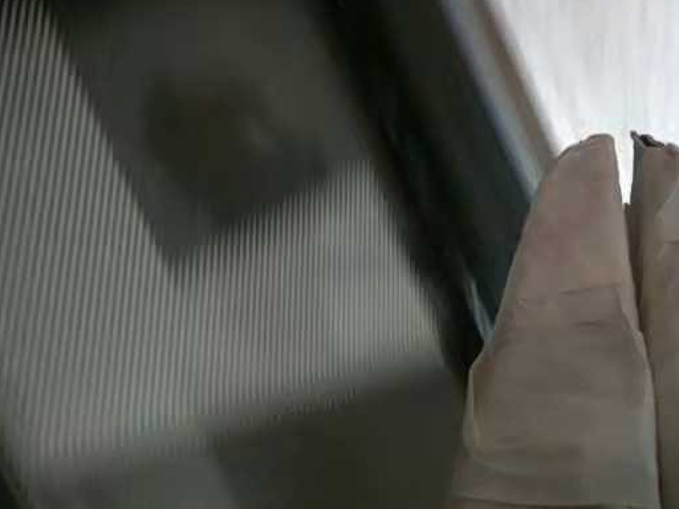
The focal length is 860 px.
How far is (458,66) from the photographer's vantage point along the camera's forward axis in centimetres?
36.8

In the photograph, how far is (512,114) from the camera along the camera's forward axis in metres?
0.357

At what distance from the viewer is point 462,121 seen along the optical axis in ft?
1.235

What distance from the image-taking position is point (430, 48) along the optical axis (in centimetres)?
37.4
